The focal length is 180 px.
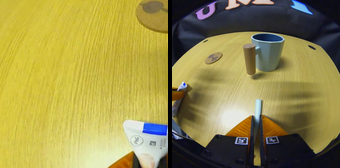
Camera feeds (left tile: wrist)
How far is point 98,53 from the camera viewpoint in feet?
0.640

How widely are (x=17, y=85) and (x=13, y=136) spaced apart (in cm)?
7.0

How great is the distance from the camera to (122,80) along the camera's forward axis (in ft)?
0.561

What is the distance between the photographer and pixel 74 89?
18.7 cm

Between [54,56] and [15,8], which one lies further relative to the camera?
[15,8]

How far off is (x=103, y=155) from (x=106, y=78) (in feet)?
0.273

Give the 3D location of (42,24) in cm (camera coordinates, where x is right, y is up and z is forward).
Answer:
(-7.0, 9.9, 25.9)

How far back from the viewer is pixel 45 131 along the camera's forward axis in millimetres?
180

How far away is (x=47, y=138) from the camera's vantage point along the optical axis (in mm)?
176

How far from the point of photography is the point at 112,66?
0.181 meters

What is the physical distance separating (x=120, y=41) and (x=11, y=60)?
0.157 meters

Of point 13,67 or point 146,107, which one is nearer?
point 146,107

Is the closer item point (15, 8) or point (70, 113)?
point (70, 113)

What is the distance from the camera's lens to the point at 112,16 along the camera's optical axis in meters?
0.215

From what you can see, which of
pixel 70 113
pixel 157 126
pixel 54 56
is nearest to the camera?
pixel 157 126

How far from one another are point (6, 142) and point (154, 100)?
0.176 meters

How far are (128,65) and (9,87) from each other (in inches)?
6.06

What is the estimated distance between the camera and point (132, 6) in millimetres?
212

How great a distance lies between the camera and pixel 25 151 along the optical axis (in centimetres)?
18.0

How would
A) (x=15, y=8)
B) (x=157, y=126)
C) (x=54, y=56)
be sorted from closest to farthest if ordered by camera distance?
(x=157, y=126)
(x=54, y=56)
(x=15, y=8)

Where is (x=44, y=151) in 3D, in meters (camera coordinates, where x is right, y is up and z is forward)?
(-0.045, -0.075, 0.171)

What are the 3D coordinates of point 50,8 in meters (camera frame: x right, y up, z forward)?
(-0.066, 0.136, 0.274)

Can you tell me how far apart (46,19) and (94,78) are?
14.8 centimetres
